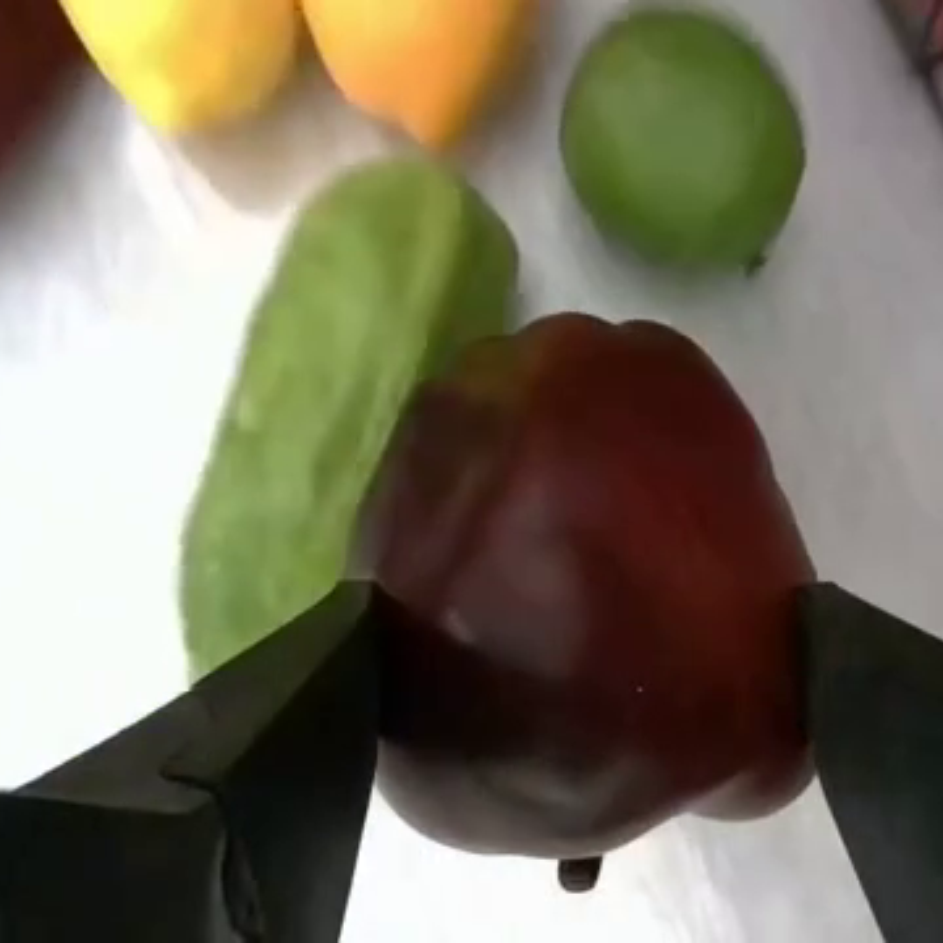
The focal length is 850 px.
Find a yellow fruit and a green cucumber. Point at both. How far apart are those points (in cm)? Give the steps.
Yellow fruit: at (187, 48), depth: about 16.6 cm
Green cucumber: at (318, 417), depth: about 15.1 cm
Difference in the image plane: about 8.0 cm
Depth difference = 16.6 - 15.1 = 1.5 cm
Straight-line distance = sqrt(difference in the image plane^2 + depth difference^2) = sqrt(8.0^2 + 1.5^2) = 8.1 cm
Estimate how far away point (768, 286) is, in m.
0.195
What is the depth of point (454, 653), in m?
0.095
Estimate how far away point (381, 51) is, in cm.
16.4
